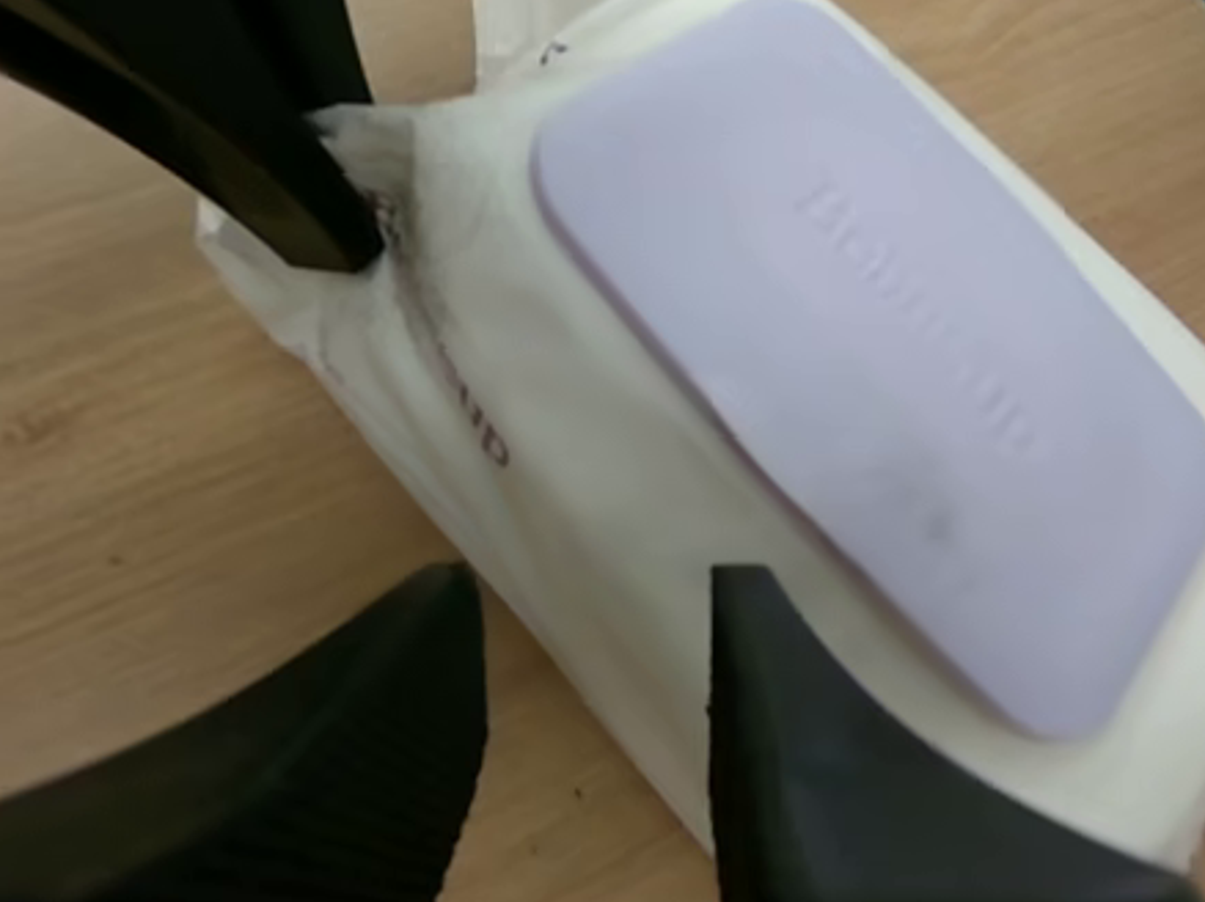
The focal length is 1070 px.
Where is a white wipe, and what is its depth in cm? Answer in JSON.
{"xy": [482, 367], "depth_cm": 16.0}
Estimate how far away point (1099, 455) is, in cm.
16.2
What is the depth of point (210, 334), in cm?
20.9
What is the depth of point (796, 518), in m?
0.147
